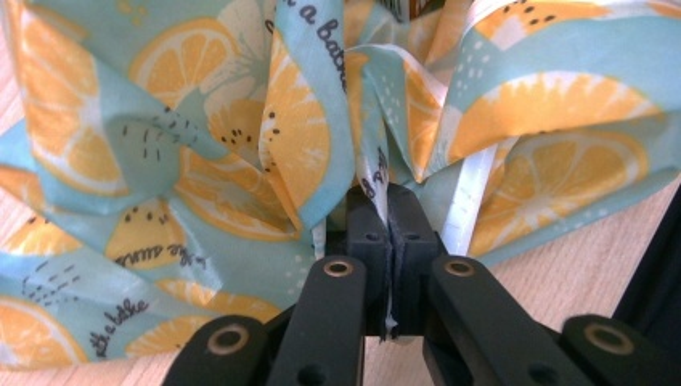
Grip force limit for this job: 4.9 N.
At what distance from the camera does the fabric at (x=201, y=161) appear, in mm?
120
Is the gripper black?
Yes, it's black.
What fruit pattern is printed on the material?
It has orange citrus slices printed on it.
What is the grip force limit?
4.9 N
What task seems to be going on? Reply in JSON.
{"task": "gripping and handling a patterned sheet of material"}
